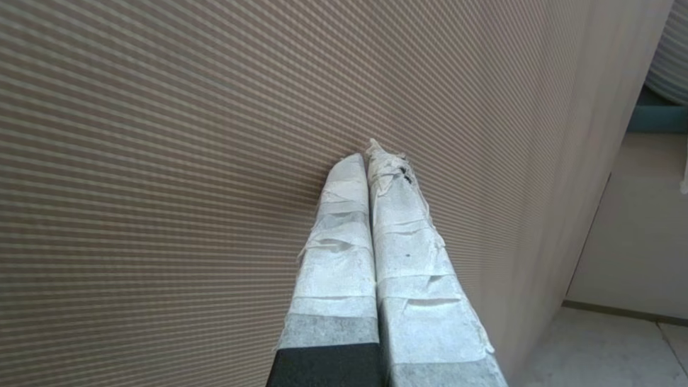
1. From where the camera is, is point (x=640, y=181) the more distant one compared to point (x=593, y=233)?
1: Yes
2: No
2
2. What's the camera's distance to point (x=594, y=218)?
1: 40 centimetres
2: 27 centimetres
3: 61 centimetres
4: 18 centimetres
3
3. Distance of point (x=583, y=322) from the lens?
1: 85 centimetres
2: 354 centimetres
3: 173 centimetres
1
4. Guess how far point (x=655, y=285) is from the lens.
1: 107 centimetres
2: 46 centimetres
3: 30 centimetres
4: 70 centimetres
4
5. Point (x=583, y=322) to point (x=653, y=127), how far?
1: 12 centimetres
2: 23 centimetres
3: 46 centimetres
3
